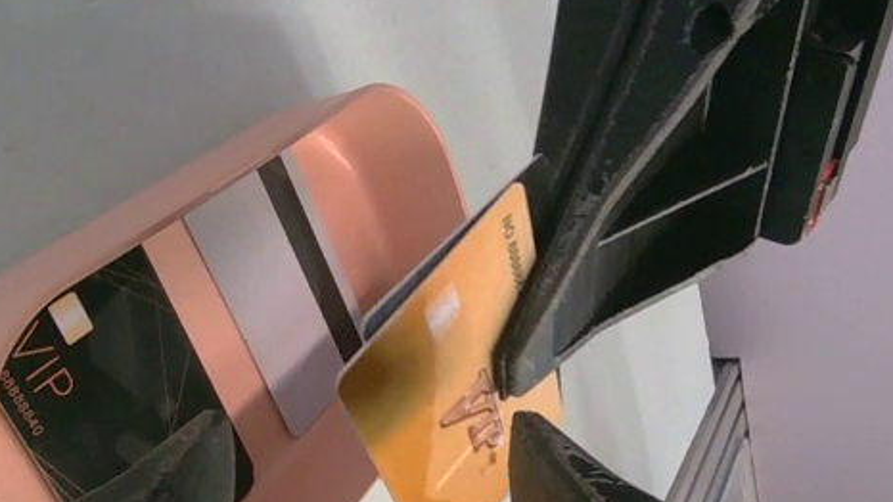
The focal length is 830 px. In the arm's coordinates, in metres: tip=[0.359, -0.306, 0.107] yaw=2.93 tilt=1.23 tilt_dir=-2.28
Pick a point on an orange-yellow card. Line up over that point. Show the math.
Orange-yellow card: at (422, 401)
Going straight down, the gripper lands at: (369, 427)
Offset right in the picture ≈ 0.011 m
Offset up in the picture ≈ 0.005 m
Picture right, in the arm's axes = (cos(yaw), sin(yaw)) = (cos(2.93), sin(2.93)) = (-0.978, 0.210)
Picture up, in the arm's axes = (-sin(yaw), cos(yaw)) = (-0.210, -0.978)
Move = offset right * picture right + offset up * picture up = 0.011 * (-0.978, 0.210) + 0.005 * (-0.210, -0.978) = (-0.012, -0.003) m
Target = tip + move = (0.359, -0.306) + (-0.012, -0.003) = (0.347, -0.309) m
Distance to move = sqrt((-0.012)^2 + (-0.003)^2) = 0.012 m
Already lined up (within 0.02 m)? 0.012 < 0.02, so yes
